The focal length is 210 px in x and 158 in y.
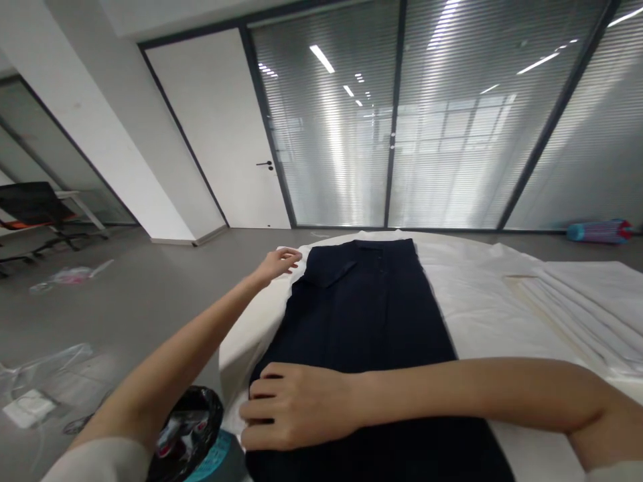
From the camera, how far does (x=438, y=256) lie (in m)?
0.60

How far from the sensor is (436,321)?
0.39m

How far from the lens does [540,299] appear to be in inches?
16.10

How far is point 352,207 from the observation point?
518.9 centimetres

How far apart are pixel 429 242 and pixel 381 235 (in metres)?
0.16

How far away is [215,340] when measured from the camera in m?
0.31

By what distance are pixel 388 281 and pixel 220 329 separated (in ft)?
1.20

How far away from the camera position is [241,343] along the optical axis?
1.313 ft

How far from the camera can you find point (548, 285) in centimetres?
40.0

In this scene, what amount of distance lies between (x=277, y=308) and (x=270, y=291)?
67 mm

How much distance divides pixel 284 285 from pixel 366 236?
0.38m

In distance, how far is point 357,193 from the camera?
548.9 centimetres

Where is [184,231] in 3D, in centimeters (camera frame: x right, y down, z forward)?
(-155.6, -15.1, 246.8)

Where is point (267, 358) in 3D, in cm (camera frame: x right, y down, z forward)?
(-9.2, 26.7, 36.6)

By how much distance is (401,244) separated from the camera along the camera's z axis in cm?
66.7

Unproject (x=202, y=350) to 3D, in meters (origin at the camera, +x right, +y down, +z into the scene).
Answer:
(-0.162, 0.197, 0.293)

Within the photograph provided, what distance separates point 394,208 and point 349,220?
1567 mm
